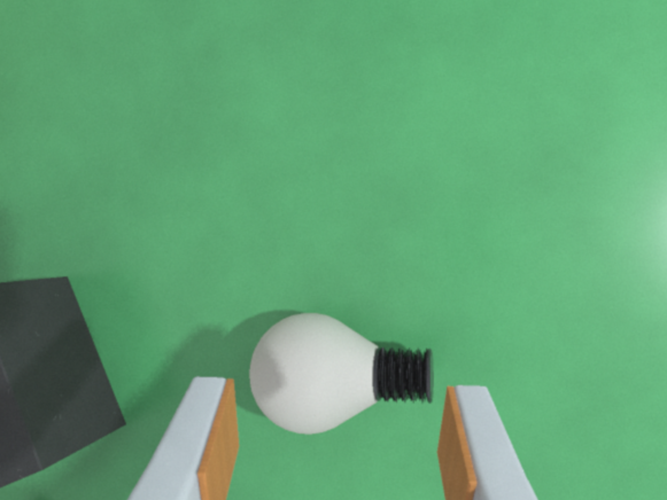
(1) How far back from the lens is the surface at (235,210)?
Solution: 29.8 cm
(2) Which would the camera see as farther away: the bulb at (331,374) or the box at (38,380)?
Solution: the box
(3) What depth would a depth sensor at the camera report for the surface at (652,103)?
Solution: 24.6 cm
